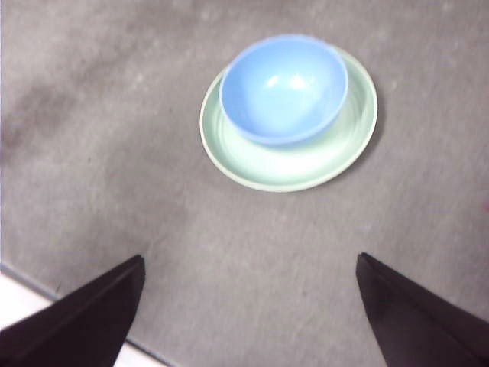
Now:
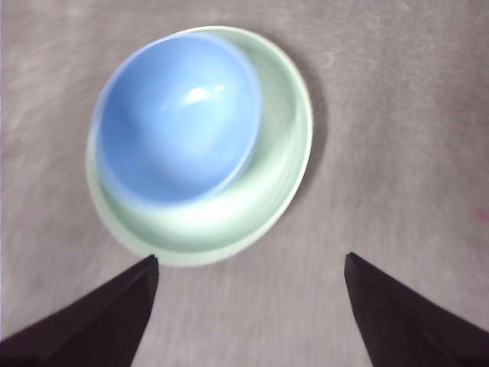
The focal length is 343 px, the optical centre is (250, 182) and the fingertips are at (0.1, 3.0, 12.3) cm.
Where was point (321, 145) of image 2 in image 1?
[377, 139]
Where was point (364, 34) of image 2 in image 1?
[421, 74]
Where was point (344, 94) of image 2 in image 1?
[400, 108]
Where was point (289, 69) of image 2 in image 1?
[367, 80]
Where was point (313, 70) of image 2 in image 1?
[380, 89]
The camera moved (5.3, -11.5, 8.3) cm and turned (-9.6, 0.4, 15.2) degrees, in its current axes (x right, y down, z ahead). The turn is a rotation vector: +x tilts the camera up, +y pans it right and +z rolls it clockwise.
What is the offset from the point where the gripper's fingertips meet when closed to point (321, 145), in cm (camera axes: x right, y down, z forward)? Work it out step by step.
Match in image 1: (377, 139)
Lens distortion: small
With the camera's turn undone = (377, 139) rotated by (9.6, -0.4, -15.2) degrees = (356, 46)
Disparity in y = 46 - 145 = -99 px
Pixels from centre = 46 - 182 = -136 px
Depth = (focal length × move down - pixels from centre × move ahead) / disparity = (343 × (-11.5) - (-136) × 8.3) / (-99) = (-3944.5 - (-1128.8)) / (-99) = -2815.7 / (-99) = 28.4 cm
Right of the camera = (x - centre x) × depth / focal length = (321 - 250) × 28.4 / 343 = 5.9 cm
Down from the camera = (y - centre y) × depth / focal length = (145 - 182) × 28.4 / 343 = -3.1 cm
Offset = (right, down, depth) - fingertips = (5.9, -3.1, 28.4) - (0.1, 3.0, 12.3) = (5.8, -6.1, 16.1) cm
Would the fingertips close on that exact spot? no
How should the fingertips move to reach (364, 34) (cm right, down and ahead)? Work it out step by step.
Match in image 1: (421, 74)
Lens distortion: small
With the camera's turn undone = (421, 74) rotated by (9.6, -0.4, -15.2) degrees = (387, -38)
Disparity in y = -38 - 34 = -72 px
Pixels from centre = -38 - 182 = -220 px
Depth = (focal length × move down - pixels from centre × move ahead) / disparity = (343 × (-11.5) - (-220) × 8.3) / (-72) = (-3944.5 - (-1826)) / (-72) = -2118.5 / (-72) = 29.4 cm
Right of the camera = (x - centre x) × depth / focal length = (364 - 250) × 29.4 / 343 = 9.8 cm
Down from the camera = (y - centre y) × depth / focal length = (34 - 182) × 29.4 / 343 = -12.7 cm
Offset = (right, down, depth) - fingertips = (9.8, -12.7, 29.4) - (0.1, 3.0, 12.3) = (9.7, -15.7, 17.1) cm
Would the fingertips close on that exact spot? no
